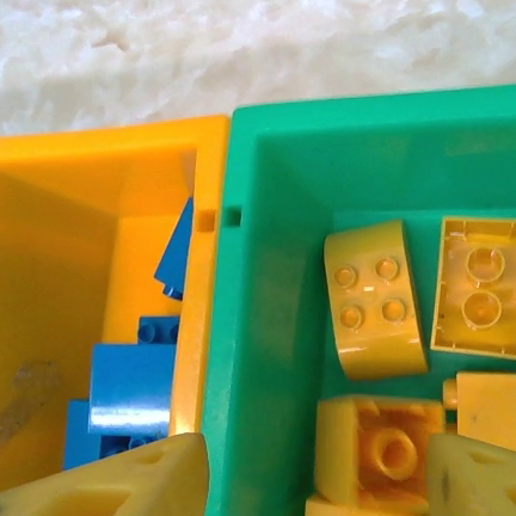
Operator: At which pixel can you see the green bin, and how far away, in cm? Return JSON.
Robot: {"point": [278, 287], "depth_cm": 15}
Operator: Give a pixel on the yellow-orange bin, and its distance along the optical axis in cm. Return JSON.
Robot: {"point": [40, 287], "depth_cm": 20}
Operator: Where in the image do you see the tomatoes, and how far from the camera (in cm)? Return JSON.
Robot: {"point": null, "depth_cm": null}
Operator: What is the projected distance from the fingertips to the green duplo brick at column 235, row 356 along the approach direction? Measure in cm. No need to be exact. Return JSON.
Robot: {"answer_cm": null}
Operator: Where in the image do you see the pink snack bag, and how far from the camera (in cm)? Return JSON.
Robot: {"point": null, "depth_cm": null}
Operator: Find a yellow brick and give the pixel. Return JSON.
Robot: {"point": [380, 448]}
